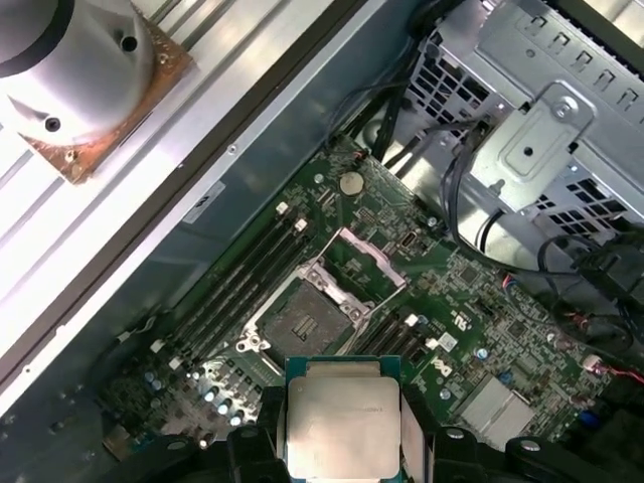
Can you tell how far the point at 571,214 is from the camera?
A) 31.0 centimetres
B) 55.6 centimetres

A) 31.0 centimetres

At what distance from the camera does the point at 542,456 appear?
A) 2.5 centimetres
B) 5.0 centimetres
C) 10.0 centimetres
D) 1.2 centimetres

C) 10.0 centimetres

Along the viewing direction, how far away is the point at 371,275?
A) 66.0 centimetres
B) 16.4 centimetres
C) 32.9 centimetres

C) 32.9 centimetres

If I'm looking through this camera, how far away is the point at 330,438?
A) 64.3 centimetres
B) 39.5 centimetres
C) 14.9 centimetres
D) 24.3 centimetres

C) 14.9 centimetres

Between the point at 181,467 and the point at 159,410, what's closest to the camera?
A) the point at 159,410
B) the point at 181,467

B) the point at 181,467

